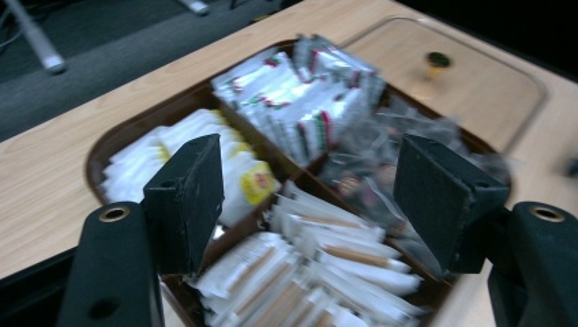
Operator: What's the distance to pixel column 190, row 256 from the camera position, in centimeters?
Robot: The camera is 7.7 centimeters from pixel column 190, row 256.
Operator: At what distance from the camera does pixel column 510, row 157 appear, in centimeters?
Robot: It's about 32.0 centimeters away.
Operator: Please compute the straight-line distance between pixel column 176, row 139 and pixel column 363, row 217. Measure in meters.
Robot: Straight line: 0.169 meters.
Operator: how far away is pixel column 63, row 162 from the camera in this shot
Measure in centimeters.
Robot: Roughly 28.9 centimeters from the viewpoint.
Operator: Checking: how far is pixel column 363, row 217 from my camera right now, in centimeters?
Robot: Looks like 20.9 centimeters.
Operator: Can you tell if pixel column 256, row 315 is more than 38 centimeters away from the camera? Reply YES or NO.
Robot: NO
